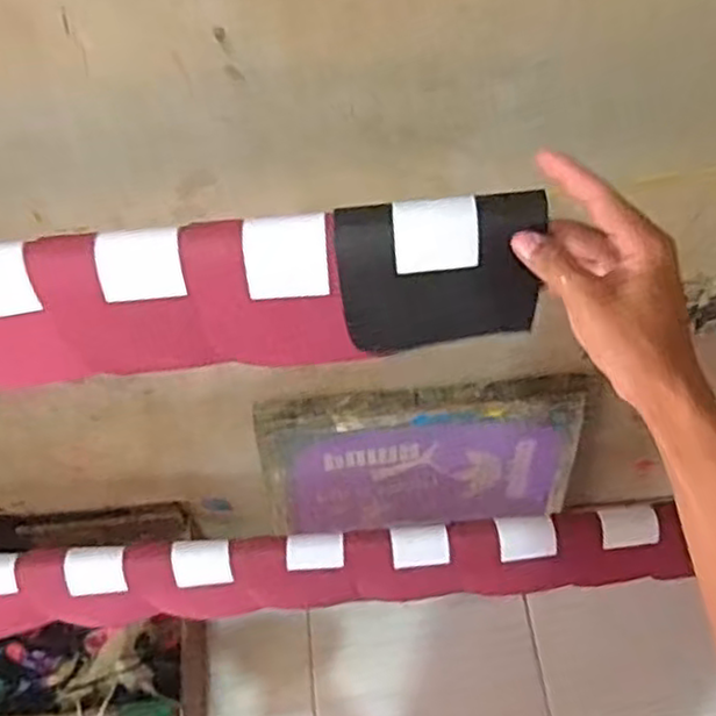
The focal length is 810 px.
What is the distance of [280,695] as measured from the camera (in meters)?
1.41

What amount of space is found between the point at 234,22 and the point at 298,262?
222 millimetres

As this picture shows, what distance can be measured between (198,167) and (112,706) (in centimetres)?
87.9

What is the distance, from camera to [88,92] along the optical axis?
0.64 m

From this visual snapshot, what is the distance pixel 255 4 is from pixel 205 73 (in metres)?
0.07

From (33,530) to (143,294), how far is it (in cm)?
100.7

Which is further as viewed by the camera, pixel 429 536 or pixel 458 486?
pixel 458 486

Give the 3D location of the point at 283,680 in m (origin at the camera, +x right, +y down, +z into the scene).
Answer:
(-0.131, 0.566, 1.420)

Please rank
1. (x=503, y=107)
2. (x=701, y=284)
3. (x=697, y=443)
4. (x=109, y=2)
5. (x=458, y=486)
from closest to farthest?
1. (x=697, y=443)
2. (x=109, y=2)
3. (x=503, y=107)
4. (x=701, y=284)
5. (x=458, y=486)

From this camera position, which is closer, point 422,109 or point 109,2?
point 109,2

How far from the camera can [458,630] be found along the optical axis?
1.47 meters

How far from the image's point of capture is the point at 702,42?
66.9 centimetres

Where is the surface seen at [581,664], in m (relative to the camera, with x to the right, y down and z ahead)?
(0.390, 0.534, 1.407)

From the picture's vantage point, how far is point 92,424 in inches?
42.73

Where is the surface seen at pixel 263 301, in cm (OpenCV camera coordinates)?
(-6.0, -3.6, 51.8)

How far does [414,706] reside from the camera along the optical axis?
141.7 cm

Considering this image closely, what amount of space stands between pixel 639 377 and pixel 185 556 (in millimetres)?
446

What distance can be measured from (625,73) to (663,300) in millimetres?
323

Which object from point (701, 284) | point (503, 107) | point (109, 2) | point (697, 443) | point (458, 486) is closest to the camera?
point (697, 443)

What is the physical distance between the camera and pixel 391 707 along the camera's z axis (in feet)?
4.62

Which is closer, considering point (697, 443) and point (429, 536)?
point (697, 443)

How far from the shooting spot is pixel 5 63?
607mm

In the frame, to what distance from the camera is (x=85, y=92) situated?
25.27 inches
